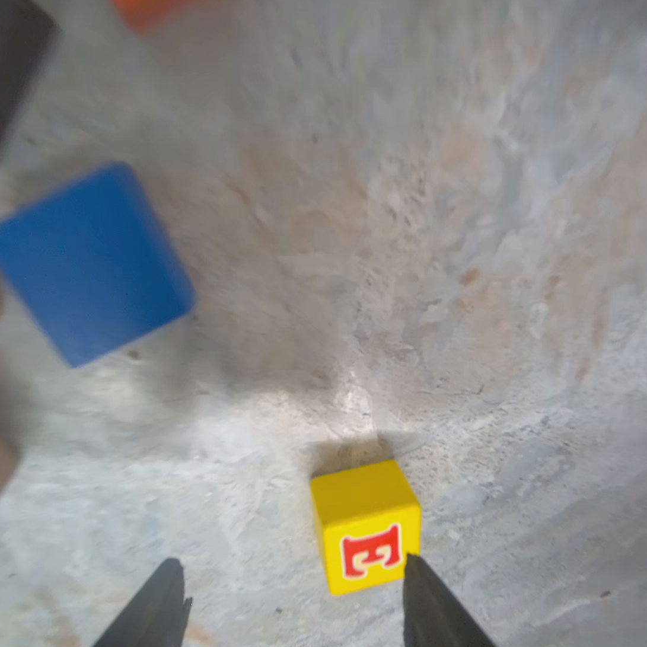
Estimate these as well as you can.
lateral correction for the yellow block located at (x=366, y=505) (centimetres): 2.0 right
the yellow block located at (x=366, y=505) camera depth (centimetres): 11.5
